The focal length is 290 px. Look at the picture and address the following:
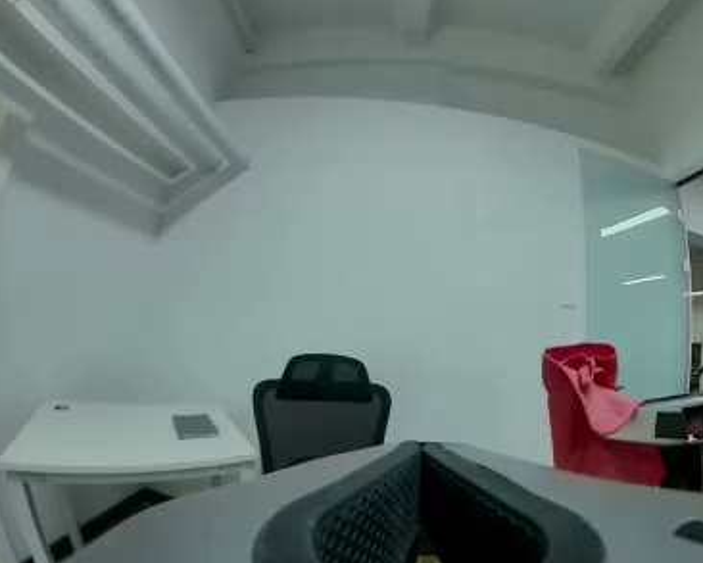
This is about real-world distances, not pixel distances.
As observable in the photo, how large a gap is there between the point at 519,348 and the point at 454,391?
15.68 inches

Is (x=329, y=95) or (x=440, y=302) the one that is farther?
(x=329, y=95)

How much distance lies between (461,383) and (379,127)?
57.27 inches

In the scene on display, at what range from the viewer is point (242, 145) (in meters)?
1.654

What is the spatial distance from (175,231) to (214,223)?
25.9 centimetres

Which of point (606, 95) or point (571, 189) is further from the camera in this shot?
point (606, 95)

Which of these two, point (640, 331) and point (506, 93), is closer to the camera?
point (640, 331)

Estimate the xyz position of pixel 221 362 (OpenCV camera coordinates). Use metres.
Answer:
(-0.674, 0.401, 1.450)

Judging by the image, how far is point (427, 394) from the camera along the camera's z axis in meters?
1.285

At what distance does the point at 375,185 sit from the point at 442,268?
56.0cm

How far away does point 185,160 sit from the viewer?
1.598 meters

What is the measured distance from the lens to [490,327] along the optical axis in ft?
4.247

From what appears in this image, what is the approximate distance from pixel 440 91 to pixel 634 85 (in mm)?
1808

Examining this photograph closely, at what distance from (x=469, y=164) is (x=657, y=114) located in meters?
1.795

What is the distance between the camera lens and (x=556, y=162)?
1.391 metres

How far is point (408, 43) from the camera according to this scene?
1.780 meters

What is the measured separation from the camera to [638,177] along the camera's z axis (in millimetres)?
1299

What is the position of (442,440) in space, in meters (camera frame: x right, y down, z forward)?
(0.418, 0.780, 1.235)

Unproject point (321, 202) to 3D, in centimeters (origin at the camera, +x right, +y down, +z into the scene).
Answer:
(-16.1, -41.0, 151.9)

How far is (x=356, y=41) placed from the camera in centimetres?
183.3

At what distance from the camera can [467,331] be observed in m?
1.308
